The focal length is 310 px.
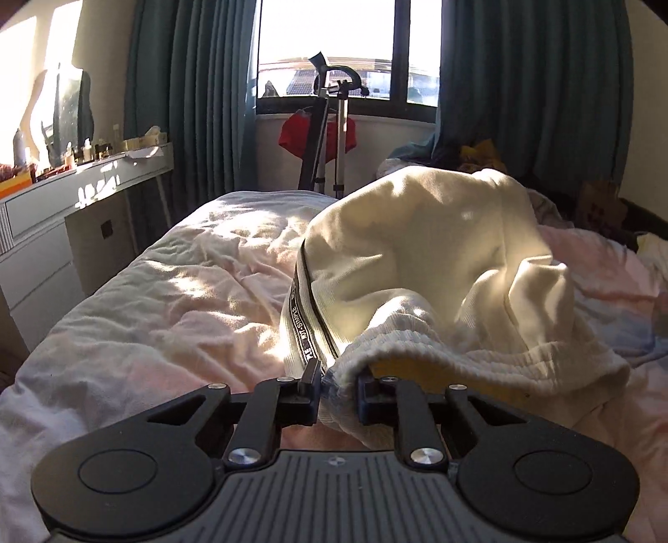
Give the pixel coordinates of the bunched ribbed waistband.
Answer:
[480, 355]

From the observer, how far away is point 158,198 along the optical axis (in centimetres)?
153.6

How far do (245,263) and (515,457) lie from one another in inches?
15.25

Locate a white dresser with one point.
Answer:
(63, 209)

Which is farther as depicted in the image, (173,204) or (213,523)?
(173,204)

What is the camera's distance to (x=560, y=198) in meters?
1.39

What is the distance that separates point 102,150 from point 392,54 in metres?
1.61

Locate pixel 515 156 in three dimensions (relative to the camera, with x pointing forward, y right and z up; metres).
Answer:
(1.374, 0.978, 0.740)

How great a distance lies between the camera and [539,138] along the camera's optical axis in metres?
1.30

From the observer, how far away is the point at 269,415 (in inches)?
3.00

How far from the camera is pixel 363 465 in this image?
0.06 metres

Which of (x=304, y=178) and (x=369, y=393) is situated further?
(x=304, y=178)

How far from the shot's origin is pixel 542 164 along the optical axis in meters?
1.35

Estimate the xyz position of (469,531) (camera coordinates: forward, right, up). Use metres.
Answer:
(0.037, 0.023, -0.041)

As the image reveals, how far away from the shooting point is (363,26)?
1.28 metres

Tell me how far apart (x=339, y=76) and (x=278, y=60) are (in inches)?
22.56

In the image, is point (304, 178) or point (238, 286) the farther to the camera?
point (304, 178)

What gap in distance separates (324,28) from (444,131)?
3.071 ft

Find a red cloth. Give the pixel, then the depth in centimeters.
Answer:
(296,136), 130.9 centimeters

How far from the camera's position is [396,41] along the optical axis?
50.93 inches

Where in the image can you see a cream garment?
(418, 259)
